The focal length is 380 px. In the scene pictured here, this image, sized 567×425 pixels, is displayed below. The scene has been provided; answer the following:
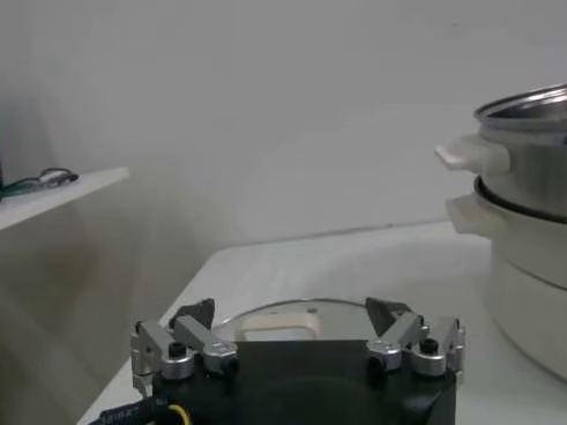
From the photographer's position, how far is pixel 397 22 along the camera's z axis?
61.3 cm

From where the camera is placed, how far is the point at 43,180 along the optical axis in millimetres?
608

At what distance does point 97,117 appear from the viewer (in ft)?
2.46

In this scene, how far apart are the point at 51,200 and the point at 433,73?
2.007ft

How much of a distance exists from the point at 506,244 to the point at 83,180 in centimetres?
60.0

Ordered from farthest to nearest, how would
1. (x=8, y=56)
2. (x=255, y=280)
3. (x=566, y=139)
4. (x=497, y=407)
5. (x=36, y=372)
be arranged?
(x=36, y=372), (x=8, y=56), (x=255, y=280), (x=497, y=407), (x=566, y=139)

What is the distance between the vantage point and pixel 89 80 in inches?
28.77

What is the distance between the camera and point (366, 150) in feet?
2.25

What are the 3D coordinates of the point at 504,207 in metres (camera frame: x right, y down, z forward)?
(0.185, -0.004, 0.323)

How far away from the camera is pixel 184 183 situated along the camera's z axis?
0.76 meters

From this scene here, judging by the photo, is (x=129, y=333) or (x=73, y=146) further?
(x=129, y=333)

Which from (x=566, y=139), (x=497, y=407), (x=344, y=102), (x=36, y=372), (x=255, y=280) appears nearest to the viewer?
(x=566, y=139)

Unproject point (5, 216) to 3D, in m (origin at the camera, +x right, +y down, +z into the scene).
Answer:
(-0.328, 0.005, 0.432)

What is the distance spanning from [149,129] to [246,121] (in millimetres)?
199

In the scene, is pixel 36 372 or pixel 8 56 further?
pixel 36 372

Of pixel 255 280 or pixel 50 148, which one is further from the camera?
pixel 50 148

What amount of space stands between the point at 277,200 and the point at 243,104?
0.625 feet

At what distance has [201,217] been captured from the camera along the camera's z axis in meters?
0.78

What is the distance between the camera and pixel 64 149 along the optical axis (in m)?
0.79

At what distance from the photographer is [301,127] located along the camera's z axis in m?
0.69

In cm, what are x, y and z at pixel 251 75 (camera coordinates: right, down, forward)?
(-5.9, -24.4, 67.8)

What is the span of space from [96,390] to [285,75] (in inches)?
36.60

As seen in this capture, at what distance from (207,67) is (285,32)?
154 mm
